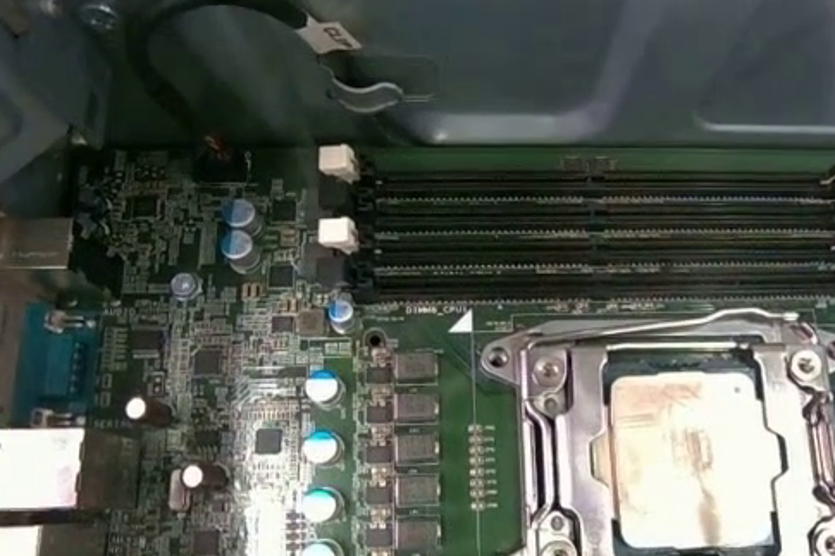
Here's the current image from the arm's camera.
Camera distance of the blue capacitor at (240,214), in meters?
Approximately 0.177 m.
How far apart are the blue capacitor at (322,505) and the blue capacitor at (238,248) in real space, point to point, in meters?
It's about 0.069 m.
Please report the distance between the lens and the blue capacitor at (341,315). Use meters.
0.172 m or so.
